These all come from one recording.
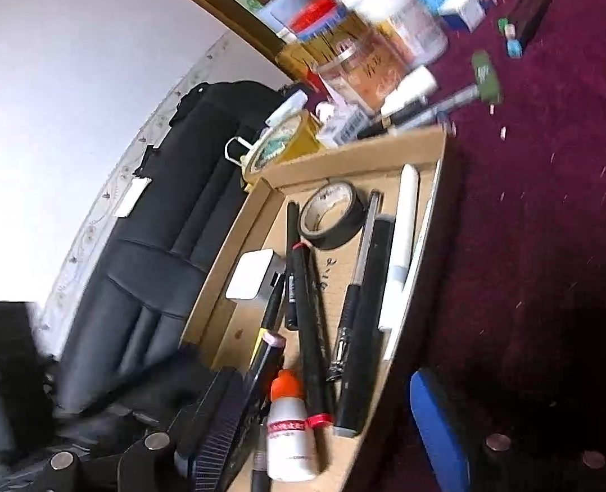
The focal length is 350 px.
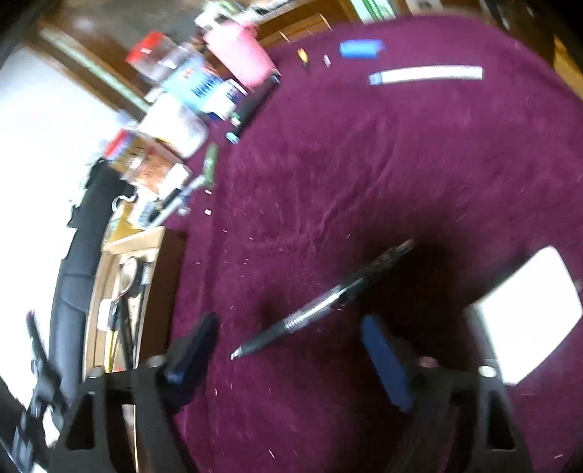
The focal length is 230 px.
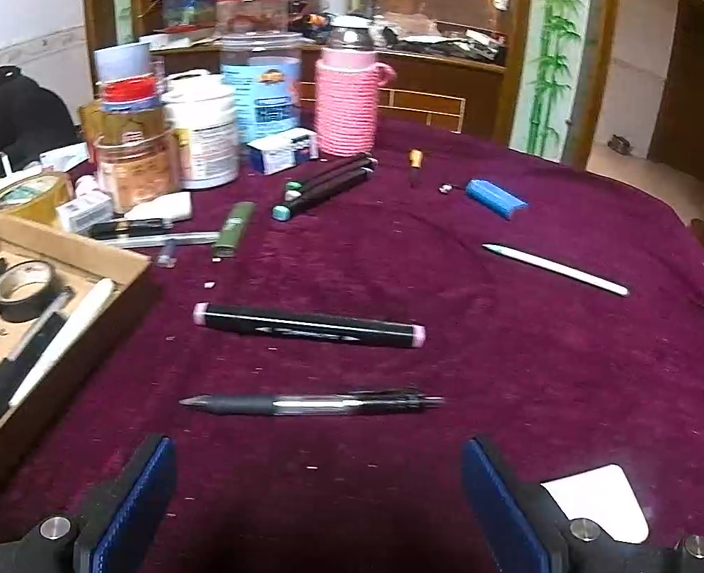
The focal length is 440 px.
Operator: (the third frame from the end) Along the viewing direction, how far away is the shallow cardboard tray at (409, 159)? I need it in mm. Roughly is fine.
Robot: 233 mm.
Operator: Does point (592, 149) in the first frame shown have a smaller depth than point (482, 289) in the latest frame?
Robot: Yes.
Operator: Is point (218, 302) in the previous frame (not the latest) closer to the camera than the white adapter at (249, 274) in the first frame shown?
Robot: Yes.
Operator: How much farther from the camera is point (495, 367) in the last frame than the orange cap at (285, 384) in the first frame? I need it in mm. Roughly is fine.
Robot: 71 mm.
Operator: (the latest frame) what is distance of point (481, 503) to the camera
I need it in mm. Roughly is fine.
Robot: 93 mm.
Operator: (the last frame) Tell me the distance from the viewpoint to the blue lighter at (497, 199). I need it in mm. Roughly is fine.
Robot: 458 mm.
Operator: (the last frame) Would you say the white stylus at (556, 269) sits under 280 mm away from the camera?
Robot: No.
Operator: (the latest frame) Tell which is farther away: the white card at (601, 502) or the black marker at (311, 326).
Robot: The black marker.
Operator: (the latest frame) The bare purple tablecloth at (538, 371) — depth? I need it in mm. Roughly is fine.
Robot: 270 mm.
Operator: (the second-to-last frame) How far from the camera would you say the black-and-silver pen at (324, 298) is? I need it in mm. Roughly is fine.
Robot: 141 mm.
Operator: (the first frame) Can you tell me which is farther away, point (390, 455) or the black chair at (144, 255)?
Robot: The black chair at (144, 255).
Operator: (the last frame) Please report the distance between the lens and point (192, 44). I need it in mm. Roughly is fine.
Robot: 1206 mm.
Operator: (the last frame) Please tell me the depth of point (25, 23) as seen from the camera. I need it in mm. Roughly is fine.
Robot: 1076 mm.
